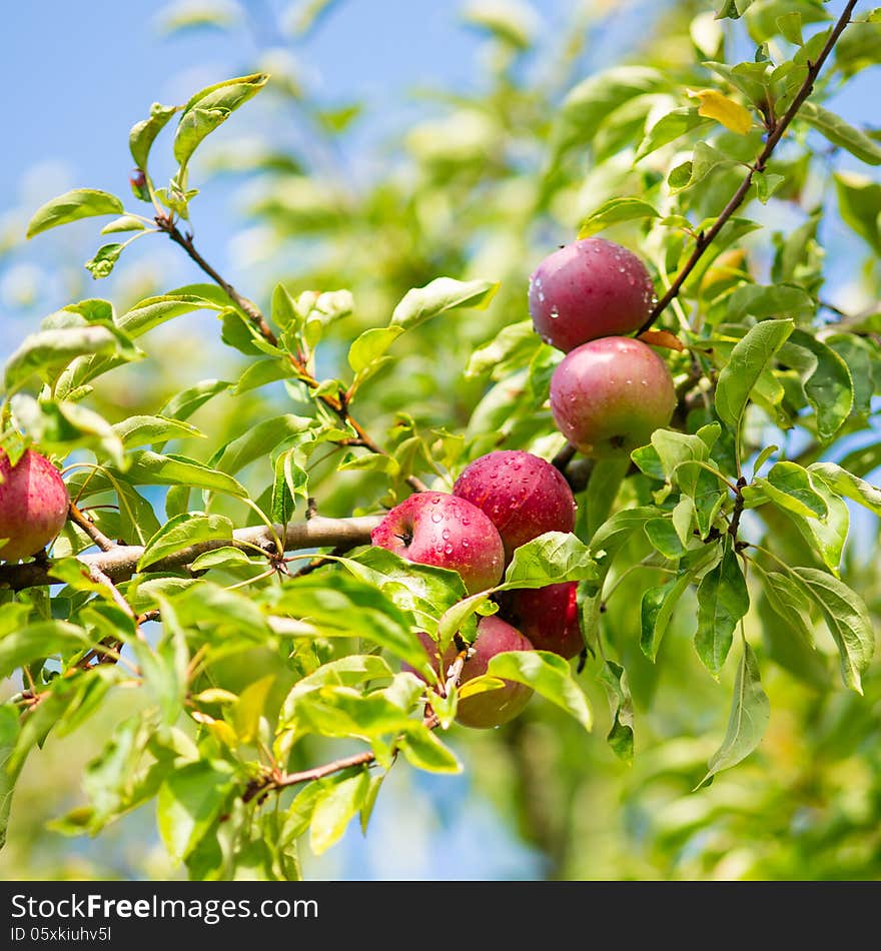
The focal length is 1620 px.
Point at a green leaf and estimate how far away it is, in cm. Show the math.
Pixel: (164, 473)
Edge pixels: (74, 476), (244, 488)
Span in pixels = √((244 − 74)² + (488 − 476)²) = 170 px
Actual span ≈ 9.0 cm
Distance = focal length × actual span ÷ span in pixels = 1620 × 9.0 ÷ 170 = 85.8 cm
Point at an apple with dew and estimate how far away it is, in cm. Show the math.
Pixel: (589, 293)
Edge pixels: (530, 311), (649, 275)
Span in pixels = √((649 − 530)² + (311 − 275)²) = 124 px
Actual span ≈ 7.1 cm
Distance = focal length × actual span ÷ span in pixels = 1620 × 7.1 ÷ 124 = 92.8 cm
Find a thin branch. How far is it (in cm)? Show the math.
Pixel: (272, 339)
Edge pixels: (158, 215), (416, 490)
Span in pixels = √((416 − 158)² + (490 − 215)²) = 377 px
Actual span ≈ 21.6 cm
Distance = focal length × actual span ÷ span in pixels = 1620 × 21.6 ÷ 377 = 92.8 cm
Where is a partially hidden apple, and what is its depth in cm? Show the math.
Pixel: (445, 538)
Edge pixels: (386, 514), (504, 562)
Span in pixels = √((504 − 386)² + (562 − 514)²) = 127 px
Actual span ≈ 6.6 cm
Distance = focal length × actual span ÷ span in pixels = 1620 × 6.6 ÷ 127 = 84.2 cm
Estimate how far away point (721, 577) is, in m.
0.818
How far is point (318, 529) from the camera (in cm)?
89.6
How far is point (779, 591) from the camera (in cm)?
85.2
